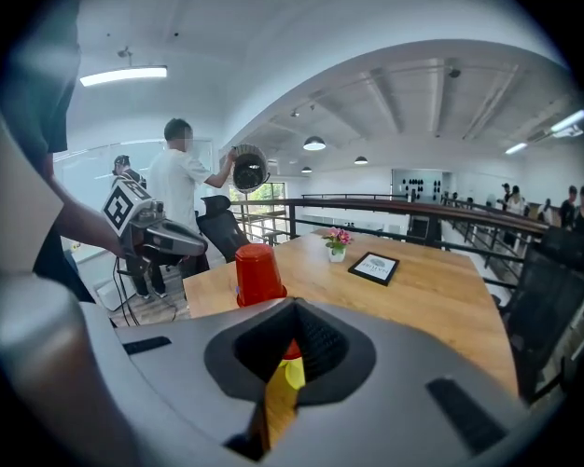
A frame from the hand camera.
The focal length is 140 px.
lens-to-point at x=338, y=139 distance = 4.53m
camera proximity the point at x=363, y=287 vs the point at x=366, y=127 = the point at x=363, y=287
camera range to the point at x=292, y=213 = 1.55m
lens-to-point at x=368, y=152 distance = 4.57m
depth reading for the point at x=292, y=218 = 1.56m
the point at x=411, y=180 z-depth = 4.21m
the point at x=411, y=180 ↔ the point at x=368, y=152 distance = 2.03m
